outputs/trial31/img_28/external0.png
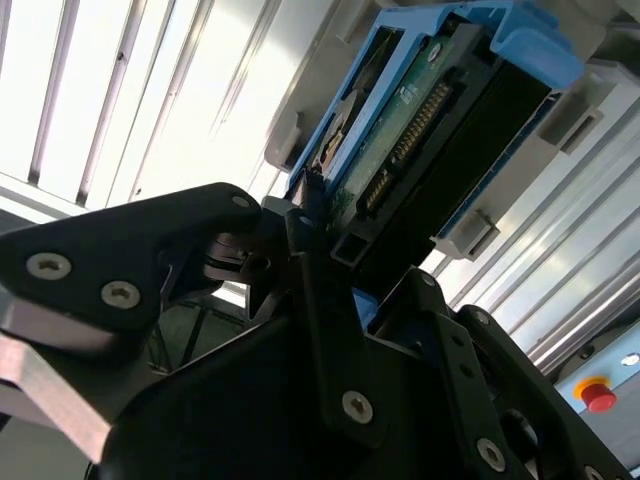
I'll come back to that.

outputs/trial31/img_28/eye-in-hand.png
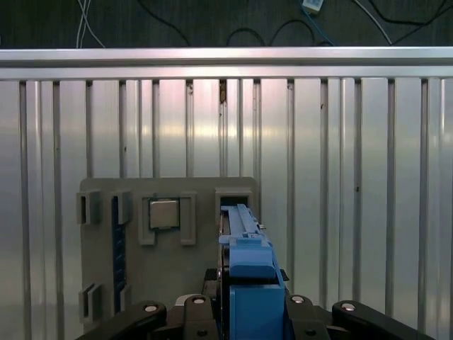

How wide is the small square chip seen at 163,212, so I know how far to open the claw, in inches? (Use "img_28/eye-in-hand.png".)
Best guess: 1.3 inches.

